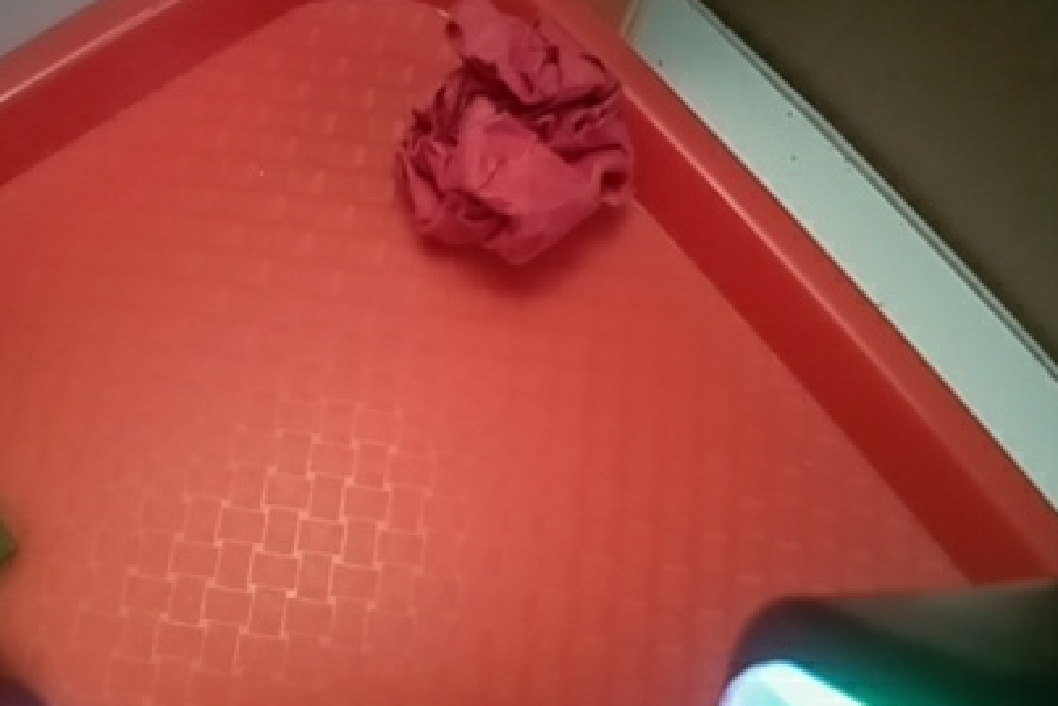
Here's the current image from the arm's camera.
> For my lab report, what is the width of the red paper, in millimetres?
48
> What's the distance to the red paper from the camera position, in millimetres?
171
